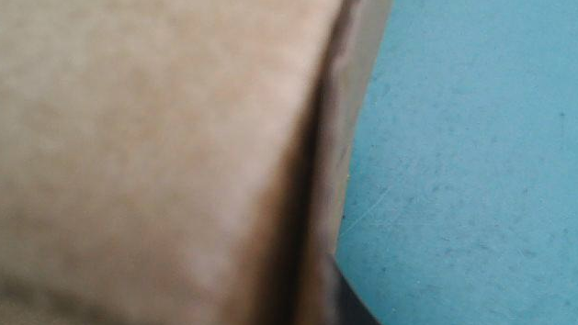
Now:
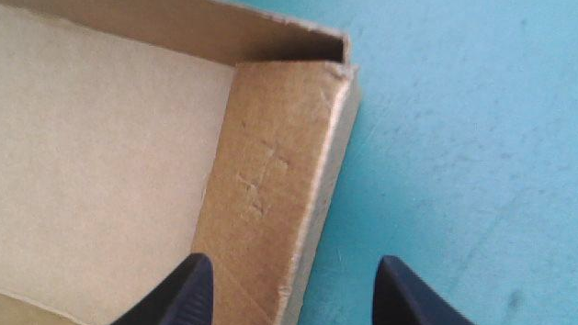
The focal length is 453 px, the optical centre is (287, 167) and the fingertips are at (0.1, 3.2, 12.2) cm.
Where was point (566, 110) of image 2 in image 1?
out of view
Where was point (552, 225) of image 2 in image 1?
out of view
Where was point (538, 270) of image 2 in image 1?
out of view
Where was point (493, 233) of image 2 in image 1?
out of view
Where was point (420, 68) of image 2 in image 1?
[445, 139]
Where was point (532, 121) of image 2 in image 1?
[563, 220]
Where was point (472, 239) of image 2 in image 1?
out of view
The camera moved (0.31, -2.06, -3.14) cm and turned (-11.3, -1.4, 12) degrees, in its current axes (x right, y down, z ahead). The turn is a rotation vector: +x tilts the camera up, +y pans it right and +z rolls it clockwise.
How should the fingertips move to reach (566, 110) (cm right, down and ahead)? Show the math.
In image 1: out of view, so can't triangulate
Estimated depth ≈ 23.7 cm
Right of the camera ≈ 14.4 cm
Down from the camera ≈ -3.0 cm
From the fingertips = (right, down, depth) - fingertips = (14.4, -3.0, 23.7) - (0.1, 3.2, 12.2) = (14.3, -6.2, 11.5) cm
Would the fingertips close on that exact spot? no
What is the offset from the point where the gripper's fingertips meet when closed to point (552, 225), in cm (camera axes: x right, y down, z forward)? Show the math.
In image 1: out of view, so can't triangulate
Estimated depth ≈ 23.9 cm
Right of the camera ≈ 13.8 cm
Down from the camera ≈ 3.0 cm
From the fingertips = (right, down, depth) - fingertips = (13.8, 3.0, 23.9) - (0.1, 3.2, 12.2) = (13.7, -0.2, 11.7) cm
Would the fingertips close on that exact spot? no
